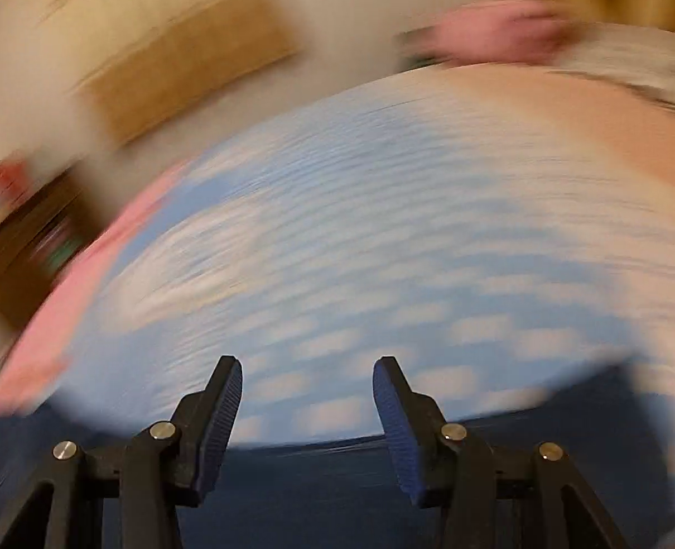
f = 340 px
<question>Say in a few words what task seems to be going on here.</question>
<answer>Possibly handling fabric or bedding</answer>
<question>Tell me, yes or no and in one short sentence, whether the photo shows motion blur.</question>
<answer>Yes, much of the scene is smeared by motion blur.</answer>
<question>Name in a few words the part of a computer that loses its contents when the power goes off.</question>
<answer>RAM, its main memory</answer>
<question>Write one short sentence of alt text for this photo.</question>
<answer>A blurry view past two dark gripper fingers shows patterned blue and white fabric in a room.</answer>
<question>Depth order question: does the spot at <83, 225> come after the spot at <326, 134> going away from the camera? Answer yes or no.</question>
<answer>yes</answer>
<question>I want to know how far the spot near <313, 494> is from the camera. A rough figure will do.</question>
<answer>21 centimetres</answer>
